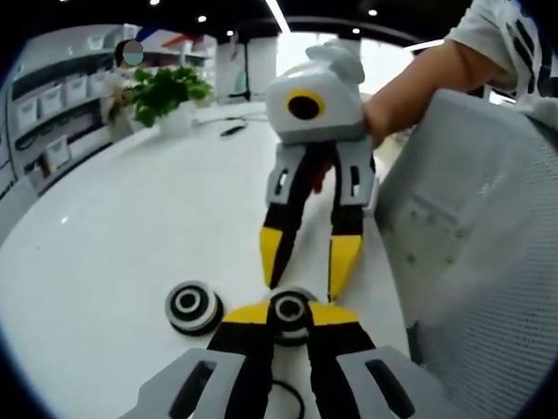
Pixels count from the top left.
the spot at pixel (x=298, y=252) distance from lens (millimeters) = 187
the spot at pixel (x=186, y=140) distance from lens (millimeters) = 575
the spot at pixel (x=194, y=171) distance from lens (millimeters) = 356
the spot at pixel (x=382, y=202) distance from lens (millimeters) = 248
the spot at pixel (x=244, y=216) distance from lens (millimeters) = 236
